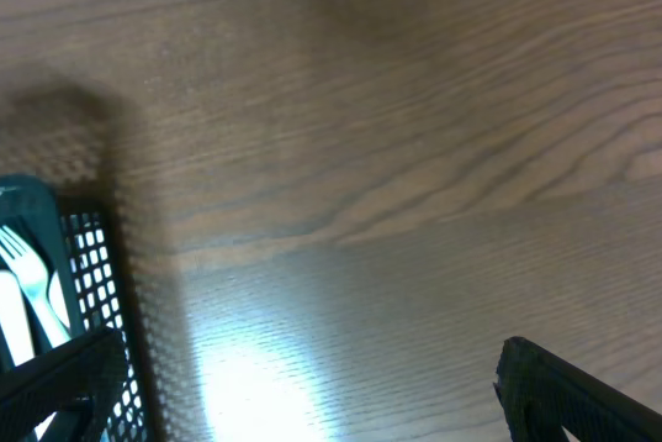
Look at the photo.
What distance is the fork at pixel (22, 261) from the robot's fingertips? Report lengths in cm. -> 28.4
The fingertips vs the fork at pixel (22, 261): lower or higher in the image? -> lower
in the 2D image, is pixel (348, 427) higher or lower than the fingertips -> lower
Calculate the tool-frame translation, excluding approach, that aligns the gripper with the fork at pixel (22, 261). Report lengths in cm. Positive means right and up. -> -20.9, -7.7
